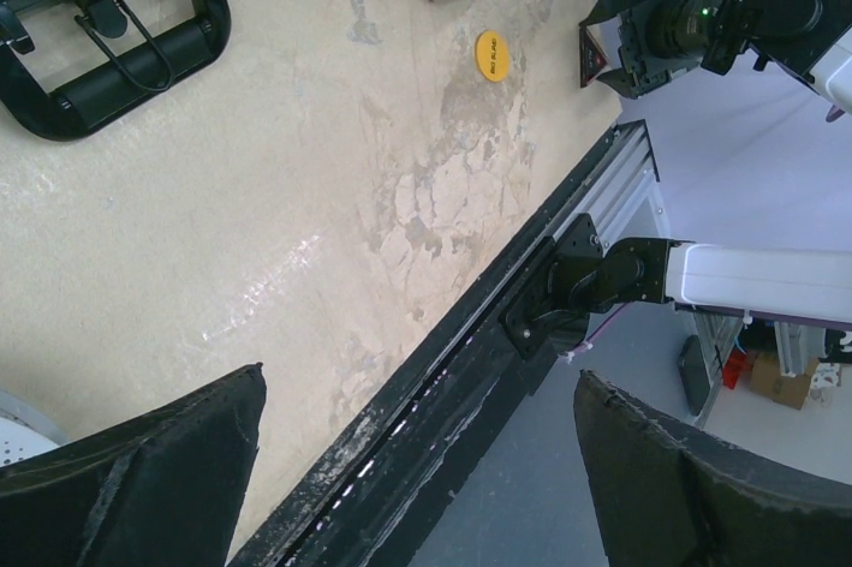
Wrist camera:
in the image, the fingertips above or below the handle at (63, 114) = below
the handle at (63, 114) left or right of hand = left
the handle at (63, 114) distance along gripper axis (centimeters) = 16.6
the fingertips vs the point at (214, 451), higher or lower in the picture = higher
